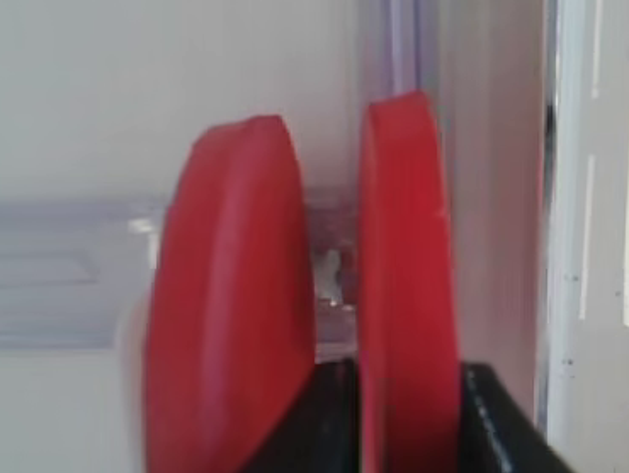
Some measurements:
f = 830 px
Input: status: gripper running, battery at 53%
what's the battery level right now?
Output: 53%
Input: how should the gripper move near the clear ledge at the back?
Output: slowly, without bumping it
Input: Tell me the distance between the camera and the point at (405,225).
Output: approximately 0.099 meters
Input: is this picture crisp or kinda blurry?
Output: pretty blurry
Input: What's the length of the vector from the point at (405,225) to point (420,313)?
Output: approximately 0.011 meters
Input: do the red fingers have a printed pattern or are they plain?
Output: plain red
